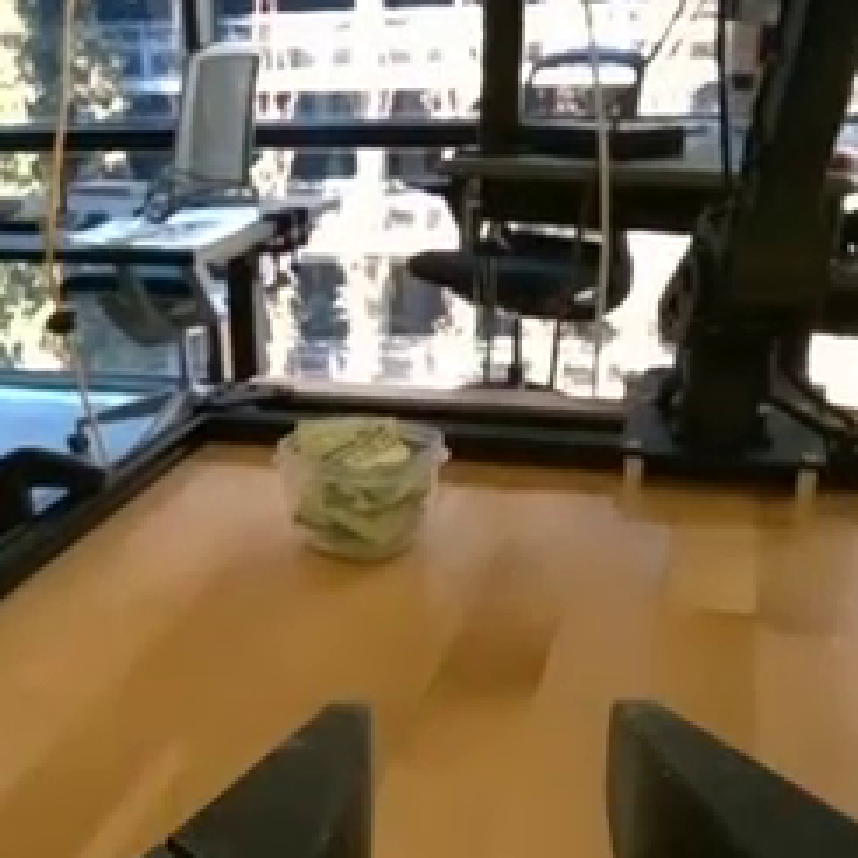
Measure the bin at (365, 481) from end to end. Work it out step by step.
Real size ≈ 8.6 cm
Endpoints: (360, 418), (360, 562)
Size in pixels = 562 − 418 = 144 px
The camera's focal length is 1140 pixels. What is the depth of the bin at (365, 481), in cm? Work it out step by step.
Distance = focal length × real size / size in pixels = 1140 × 8.6 / 144 = 68.1 cm
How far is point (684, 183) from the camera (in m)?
1.10
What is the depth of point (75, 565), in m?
0.66
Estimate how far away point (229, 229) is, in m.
2.12
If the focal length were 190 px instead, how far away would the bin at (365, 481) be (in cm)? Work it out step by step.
Distance = focal length × real size / size in pixels = 190 × 8.6 / 144 = 11.3 cm
